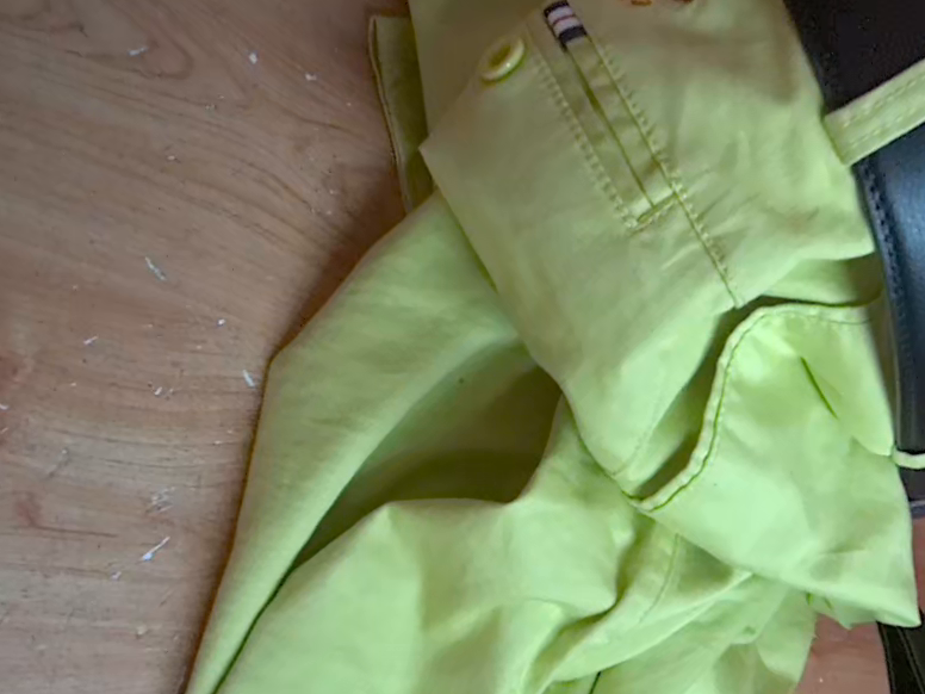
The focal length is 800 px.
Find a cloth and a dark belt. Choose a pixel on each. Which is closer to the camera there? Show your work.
Cloth: at (576, 491), depth ~ 26.3 cm
Dark belt: at (877, 0), depth ~ 21.6 cm
Depths: 21.6 < 26.3
Answer: dark belt
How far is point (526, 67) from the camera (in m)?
0.229
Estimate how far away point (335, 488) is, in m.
0.244
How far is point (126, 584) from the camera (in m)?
0.224
